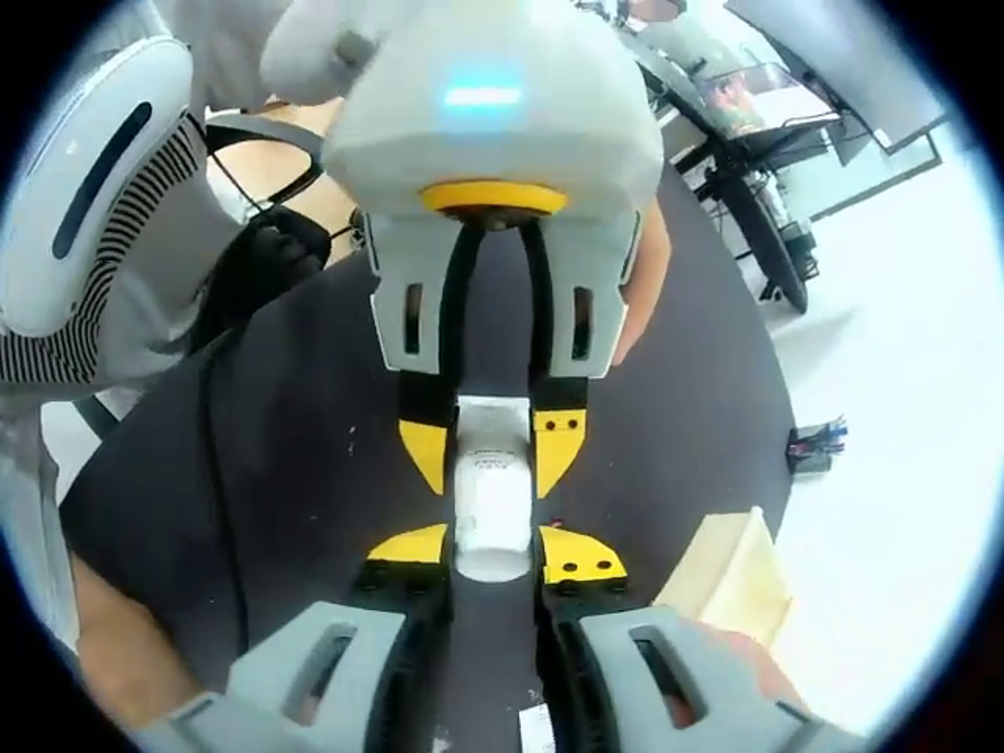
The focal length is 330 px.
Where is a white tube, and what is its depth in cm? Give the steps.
Position in the image: (493, 479)
Endpoints: (454, 489), (532, 489)
Apparent size = 532 - 454 = 78 px
Actual size ≈ 3.0 cm
Distance = focal length * actual size / apparent size = 330 * 3.0 / 78 = 12.7 cm
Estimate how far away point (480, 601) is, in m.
0.182
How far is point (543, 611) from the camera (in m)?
0.064
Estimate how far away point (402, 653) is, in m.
0.044
